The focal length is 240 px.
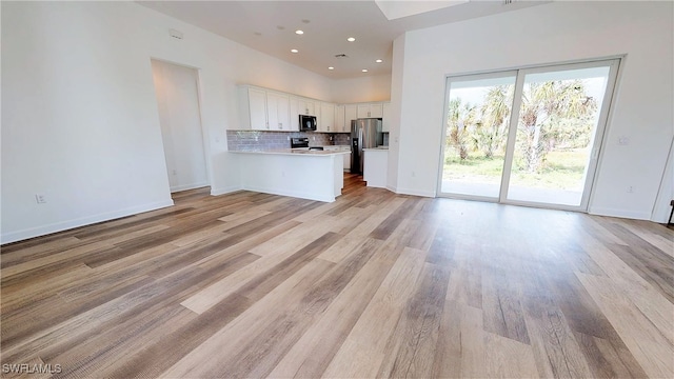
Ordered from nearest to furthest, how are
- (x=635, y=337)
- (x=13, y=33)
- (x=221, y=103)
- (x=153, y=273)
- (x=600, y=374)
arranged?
(x=600, y=374) → (x=635, y=337) → (x=153, y=273) → (x=13, y=33) → (x=221, y=103)

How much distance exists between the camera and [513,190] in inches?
169

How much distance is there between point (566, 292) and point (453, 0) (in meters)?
3.90

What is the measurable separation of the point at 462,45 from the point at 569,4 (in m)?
1.32

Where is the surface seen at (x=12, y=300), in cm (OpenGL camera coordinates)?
(-238, -81, -178)

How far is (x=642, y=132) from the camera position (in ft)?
10.9

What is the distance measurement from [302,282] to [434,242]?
1.58 meters

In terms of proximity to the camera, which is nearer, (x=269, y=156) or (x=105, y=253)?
(x=105, y=253)

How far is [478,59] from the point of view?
4.04m

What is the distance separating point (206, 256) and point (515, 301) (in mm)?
2679

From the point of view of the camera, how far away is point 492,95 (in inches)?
166

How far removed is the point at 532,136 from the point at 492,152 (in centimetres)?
60

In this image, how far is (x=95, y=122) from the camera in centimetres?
327

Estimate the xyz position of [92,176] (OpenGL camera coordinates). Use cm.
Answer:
(-333, 18, -330)

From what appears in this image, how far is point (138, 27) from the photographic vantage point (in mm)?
3545

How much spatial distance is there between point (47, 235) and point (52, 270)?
1215 millimetres

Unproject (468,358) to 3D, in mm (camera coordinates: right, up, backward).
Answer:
(706, -910, -1305)

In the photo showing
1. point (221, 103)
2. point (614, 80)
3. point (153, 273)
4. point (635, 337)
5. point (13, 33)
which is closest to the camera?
point (635, 337)

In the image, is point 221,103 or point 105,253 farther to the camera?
point 221,103

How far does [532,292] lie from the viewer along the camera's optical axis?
187cm

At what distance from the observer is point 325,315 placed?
1.63 meters

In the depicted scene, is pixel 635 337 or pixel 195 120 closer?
pixel 635 337

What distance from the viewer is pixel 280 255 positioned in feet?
8.05
